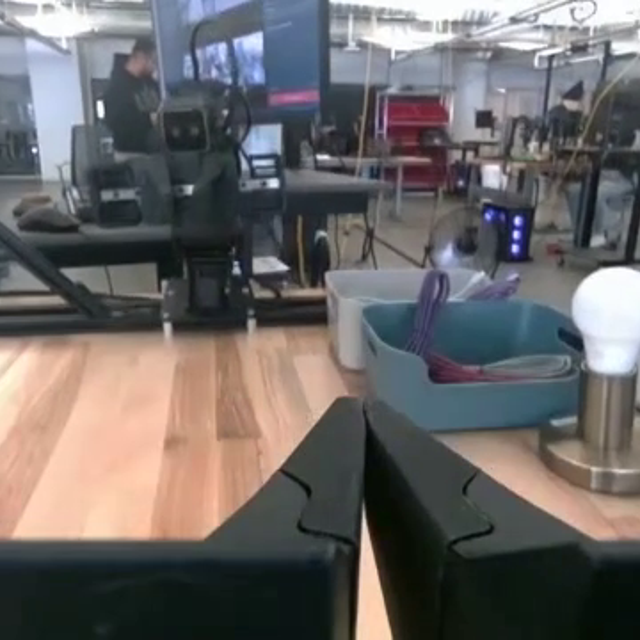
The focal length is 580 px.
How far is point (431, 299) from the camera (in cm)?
58.5
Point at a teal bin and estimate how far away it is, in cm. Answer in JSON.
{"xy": [489, 331], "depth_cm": 60.7}
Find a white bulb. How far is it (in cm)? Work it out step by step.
Position in the image: (616, 304)
Opposite edges: (616, 267), (616, 374)
Apparent size = 374 - 267 = 107 px
Real size ~ 7.6 cm
Distance = focal length * real size / apparent size = 580 * 7.6 / 107 = 41.2 cm
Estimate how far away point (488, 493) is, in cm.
6.9
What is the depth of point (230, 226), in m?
0.709
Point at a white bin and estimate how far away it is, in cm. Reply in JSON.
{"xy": [390, 285], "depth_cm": 72.9}
